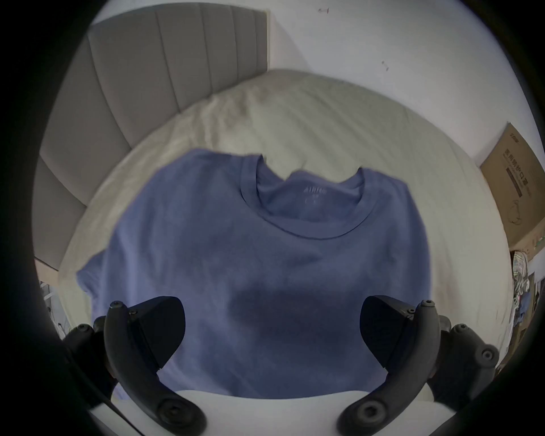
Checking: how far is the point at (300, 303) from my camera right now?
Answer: 13.4 cm
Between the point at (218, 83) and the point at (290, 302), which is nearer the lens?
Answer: the point at (290, 302)
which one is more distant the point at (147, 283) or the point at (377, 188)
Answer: the point at (377, 188)
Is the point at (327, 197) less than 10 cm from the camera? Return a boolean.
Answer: false
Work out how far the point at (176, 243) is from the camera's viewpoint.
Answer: 15.6 cm
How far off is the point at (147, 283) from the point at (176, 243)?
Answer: 5.9 cm
